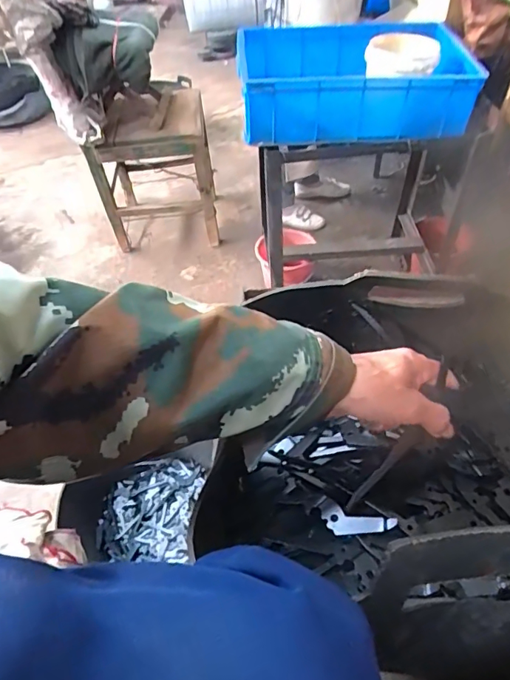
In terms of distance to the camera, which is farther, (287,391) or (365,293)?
(365,293)

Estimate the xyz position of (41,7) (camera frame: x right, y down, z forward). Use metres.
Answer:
(-0.602, -0.938, 1.355)

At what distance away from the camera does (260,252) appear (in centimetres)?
172.2

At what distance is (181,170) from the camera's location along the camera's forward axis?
226.3 cm

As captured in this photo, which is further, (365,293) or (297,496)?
(365,293)

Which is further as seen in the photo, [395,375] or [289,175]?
[289,175]

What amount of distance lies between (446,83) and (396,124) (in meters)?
0.126

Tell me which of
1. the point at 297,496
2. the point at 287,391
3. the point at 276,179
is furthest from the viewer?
the point at 276,179

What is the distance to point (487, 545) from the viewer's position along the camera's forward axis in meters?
0.308

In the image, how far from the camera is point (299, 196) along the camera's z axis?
7.257 feet

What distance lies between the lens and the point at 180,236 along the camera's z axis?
7.206 feet

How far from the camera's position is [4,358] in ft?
0.844

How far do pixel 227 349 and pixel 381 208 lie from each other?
2.032 meters

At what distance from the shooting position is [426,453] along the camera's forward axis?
413mm

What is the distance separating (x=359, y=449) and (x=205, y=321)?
234mm

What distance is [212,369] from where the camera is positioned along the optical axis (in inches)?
12.51

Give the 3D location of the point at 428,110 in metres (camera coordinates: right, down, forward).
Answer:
(0.384, -0.508, 1.062)

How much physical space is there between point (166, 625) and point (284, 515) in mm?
225

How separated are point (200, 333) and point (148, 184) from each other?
85.60 inches

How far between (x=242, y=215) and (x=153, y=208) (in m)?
0.451

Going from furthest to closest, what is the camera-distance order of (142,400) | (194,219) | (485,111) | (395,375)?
(194,219) > (485,111) > (395,375) > (142,400)

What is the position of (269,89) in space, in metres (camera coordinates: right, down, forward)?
(0.031, -0.533, 1.022)

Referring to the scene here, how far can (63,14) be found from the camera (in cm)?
139.0
